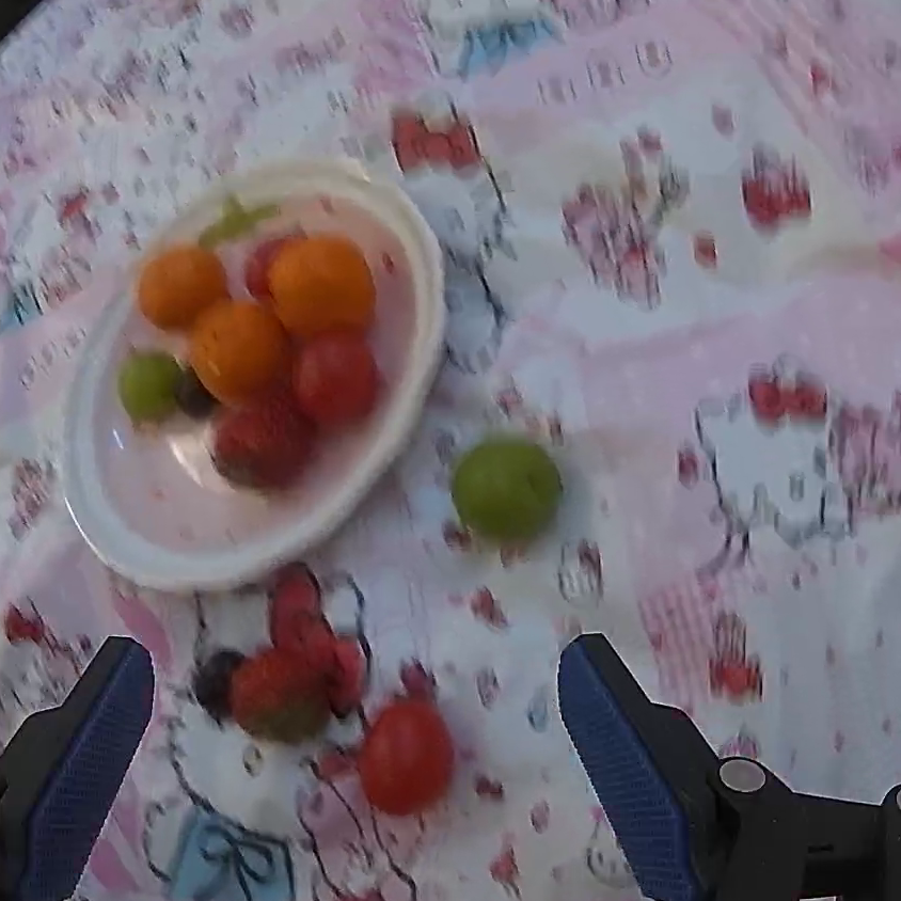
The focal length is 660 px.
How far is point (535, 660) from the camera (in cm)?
18.3
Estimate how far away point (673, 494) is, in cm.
16.7
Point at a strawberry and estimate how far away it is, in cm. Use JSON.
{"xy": [281, 695], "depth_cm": 19.5}
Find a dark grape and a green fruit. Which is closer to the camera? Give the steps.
Dark grape: pixel (219, 677), depth ≈ 22.4 cm
Green fruit: pixel (505, 487), depth ≈ 18.5 cm
Depths: 18.5 < 22.4
Answer: green fruit
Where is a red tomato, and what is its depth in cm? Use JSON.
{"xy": [406, 757], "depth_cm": 16.8}
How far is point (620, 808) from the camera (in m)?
0.082
